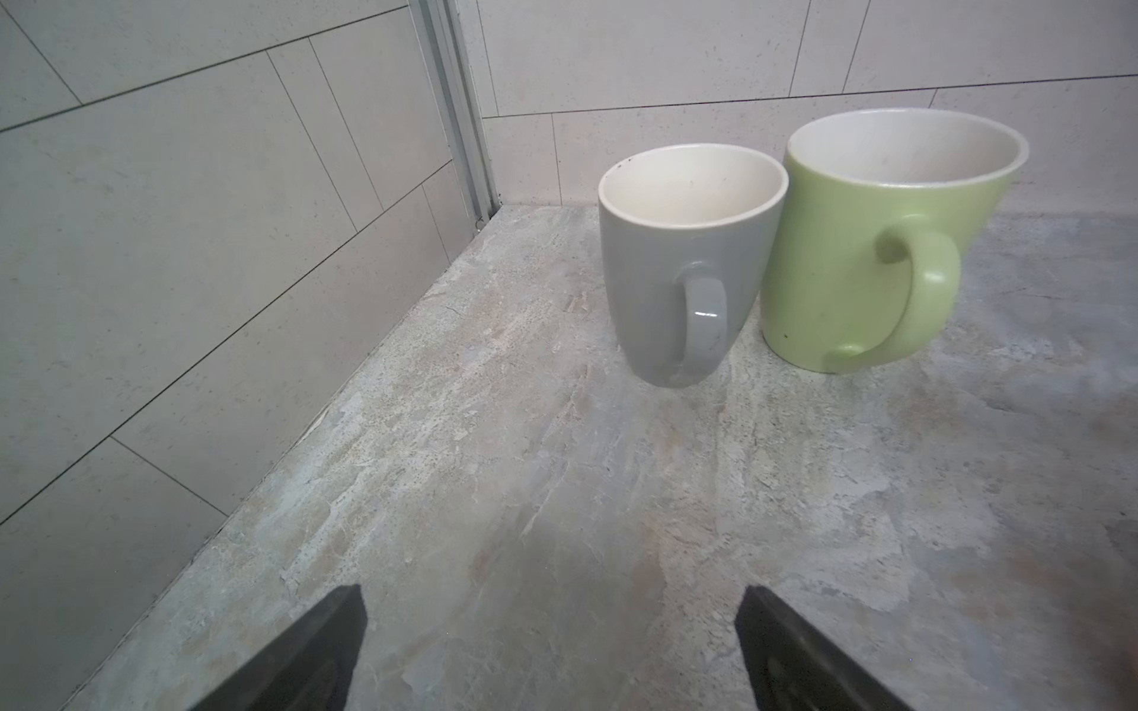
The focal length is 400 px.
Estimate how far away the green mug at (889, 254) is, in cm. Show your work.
Real size ≈ 11.7 cm
Opposite edges: (870, 366), (914, 107)
Apparent size = √((914 - 870)² + (366 - 107)²) = 263 px
Depth = focal length × real size / apparent size = 400 × 11.7 / 263 = 17.8 cm
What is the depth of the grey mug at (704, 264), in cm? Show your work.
Real size ≈ 7.1 cm
Opposite edges: (603, 270), (767, 261)
Apparent size = √((767 - 603)² + (270 - 261)²) = 164 px
Depth = focal length × real size / apparent size = 400 × 7.1 / 164 = 17.3 cm
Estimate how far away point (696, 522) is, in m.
0.180
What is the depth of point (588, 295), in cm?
30.5
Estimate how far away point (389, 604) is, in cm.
17.8
